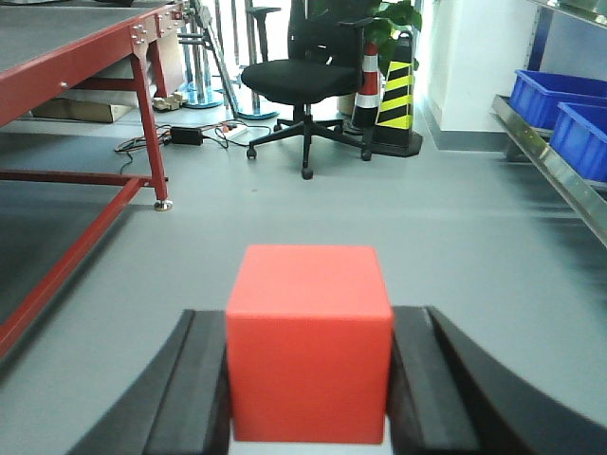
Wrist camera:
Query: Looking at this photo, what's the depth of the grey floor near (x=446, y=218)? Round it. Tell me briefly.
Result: The distance between the lens and the grey floor near (x=446, y=218) is 202 cm.
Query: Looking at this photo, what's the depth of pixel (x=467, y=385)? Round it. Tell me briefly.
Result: The distance between the lens and pixel (x=467, y=385) is 8 cm.
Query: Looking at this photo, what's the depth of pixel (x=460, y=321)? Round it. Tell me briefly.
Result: The distance between the lens and pixel (x=460, y=321) is 148 cm.
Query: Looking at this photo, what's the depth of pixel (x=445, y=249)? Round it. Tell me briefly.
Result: The distance between the lens and pixel (x=445, y=249) is 182 cm.
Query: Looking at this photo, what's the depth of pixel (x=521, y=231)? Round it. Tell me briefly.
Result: The distance between the lens and pixel (x=521, y=231) is 193 cm.
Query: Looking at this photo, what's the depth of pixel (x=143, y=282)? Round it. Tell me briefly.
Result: The distance between the lens and pixel (x=143, y=282) is 167 cm.
